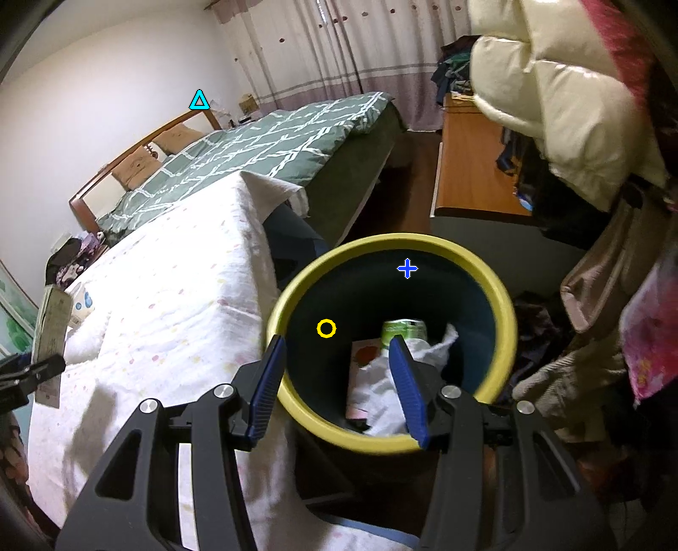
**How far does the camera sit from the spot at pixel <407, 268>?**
12.1 inches

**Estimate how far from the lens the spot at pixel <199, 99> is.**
89.9 inches

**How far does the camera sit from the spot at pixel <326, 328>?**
12.9 inches

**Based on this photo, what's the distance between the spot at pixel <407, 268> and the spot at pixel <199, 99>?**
133.5 inches

